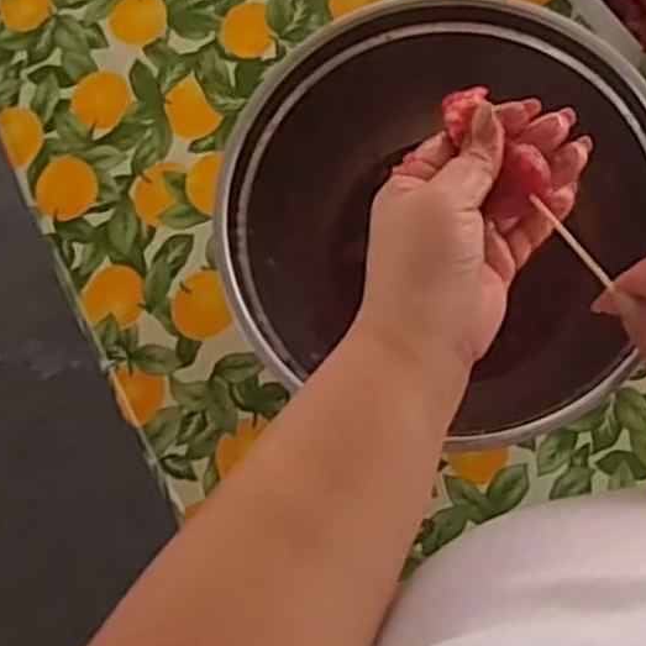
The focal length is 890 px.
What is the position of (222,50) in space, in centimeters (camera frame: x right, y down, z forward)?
(-7.7, -21.7, 70.4)

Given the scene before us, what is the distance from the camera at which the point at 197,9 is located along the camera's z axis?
714 millimetres

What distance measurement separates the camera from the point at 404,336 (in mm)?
392

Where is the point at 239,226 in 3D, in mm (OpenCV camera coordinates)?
(-48, -60, 548)

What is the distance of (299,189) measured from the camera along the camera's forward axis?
60.2 cm

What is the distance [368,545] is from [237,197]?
242 mm

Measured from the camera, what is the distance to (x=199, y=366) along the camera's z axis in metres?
0.669

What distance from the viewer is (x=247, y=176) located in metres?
0.551

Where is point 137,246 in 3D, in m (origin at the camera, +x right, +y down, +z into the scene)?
(-0.133, -0.060, 0.688)

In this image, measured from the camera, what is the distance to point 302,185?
602mm

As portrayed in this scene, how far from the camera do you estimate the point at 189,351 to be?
0.674 meters

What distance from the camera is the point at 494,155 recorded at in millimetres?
421

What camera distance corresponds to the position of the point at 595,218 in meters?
0.600
